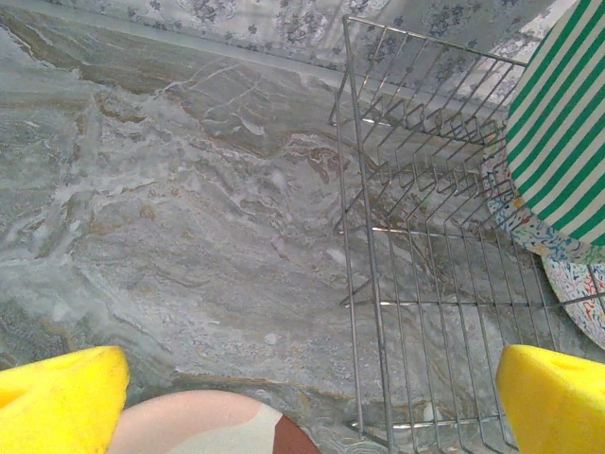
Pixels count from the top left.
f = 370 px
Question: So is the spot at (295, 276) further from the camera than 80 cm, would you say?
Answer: nope

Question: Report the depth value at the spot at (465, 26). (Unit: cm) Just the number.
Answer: 47.7

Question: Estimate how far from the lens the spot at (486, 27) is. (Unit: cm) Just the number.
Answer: 48.0

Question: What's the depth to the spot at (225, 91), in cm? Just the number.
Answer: 43.7

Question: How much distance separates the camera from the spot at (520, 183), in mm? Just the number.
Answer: 414

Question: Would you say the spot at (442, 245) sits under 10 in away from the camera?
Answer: nope

